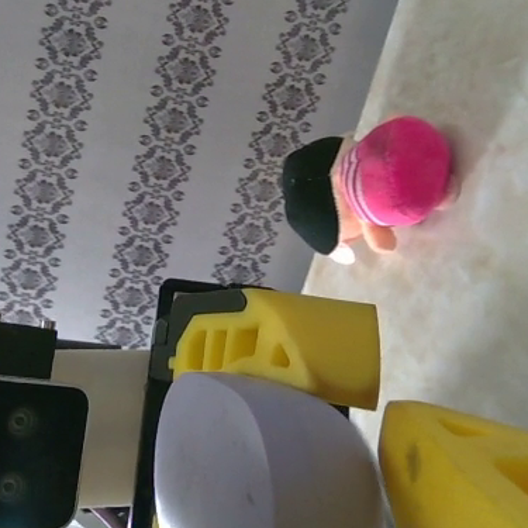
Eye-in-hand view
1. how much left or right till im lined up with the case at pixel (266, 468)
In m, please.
right: 0.013 m
